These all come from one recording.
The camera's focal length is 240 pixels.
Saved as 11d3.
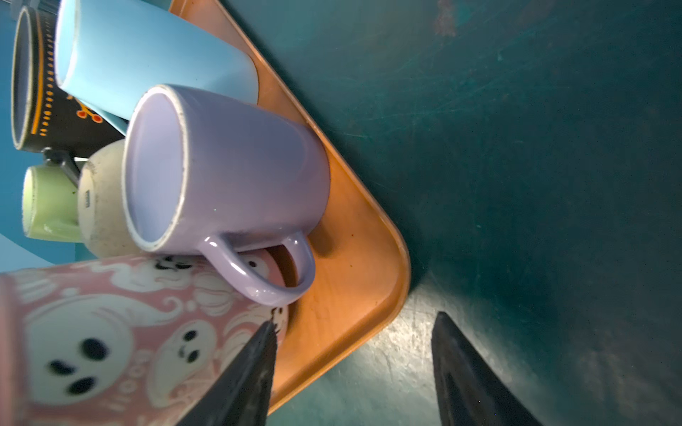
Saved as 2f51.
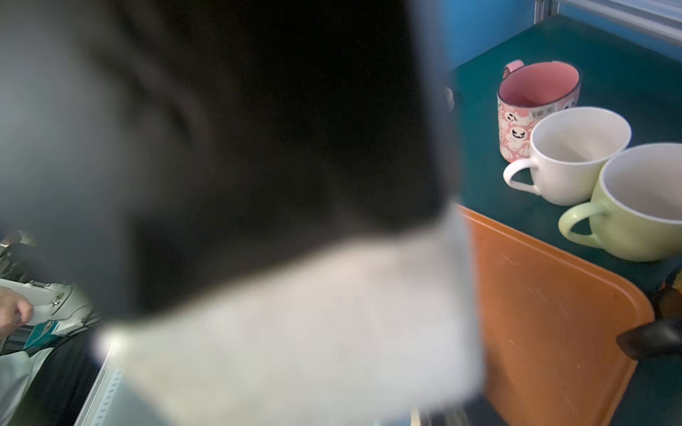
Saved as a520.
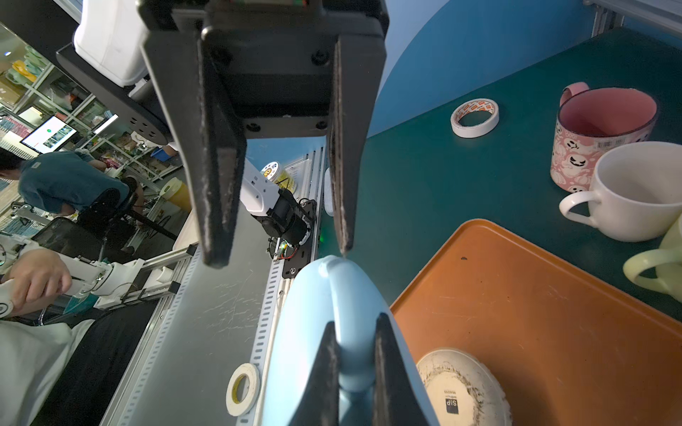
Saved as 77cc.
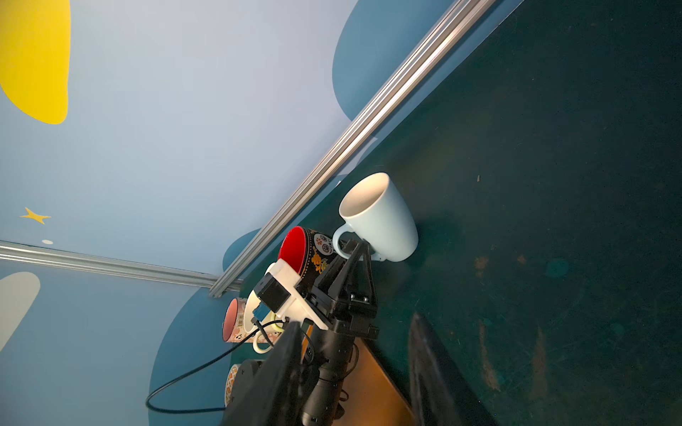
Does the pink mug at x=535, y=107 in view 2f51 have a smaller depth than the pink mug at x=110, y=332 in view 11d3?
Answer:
no
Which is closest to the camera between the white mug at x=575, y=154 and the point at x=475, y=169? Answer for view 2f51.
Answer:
white mug at x=575, y=154
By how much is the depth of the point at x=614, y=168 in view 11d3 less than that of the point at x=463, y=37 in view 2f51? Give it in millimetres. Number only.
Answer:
493
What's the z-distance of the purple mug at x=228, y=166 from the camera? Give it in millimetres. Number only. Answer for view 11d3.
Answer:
105
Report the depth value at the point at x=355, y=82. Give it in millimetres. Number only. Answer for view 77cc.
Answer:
432
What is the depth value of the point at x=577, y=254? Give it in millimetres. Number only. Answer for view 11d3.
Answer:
98
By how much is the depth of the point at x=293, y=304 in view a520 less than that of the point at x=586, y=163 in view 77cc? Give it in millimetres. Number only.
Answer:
107
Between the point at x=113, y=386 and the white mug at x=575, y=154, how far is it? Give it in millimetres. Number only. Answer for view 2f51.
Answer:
994
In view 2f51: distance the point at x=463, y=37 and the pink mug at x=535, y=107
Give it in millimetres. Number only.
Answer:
397
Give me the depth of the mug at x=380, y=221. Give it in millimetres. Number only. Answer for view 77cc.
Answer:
292
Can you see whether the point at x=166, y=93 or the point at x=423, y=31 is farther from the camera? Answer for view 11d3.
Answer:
point at x=423, y=31
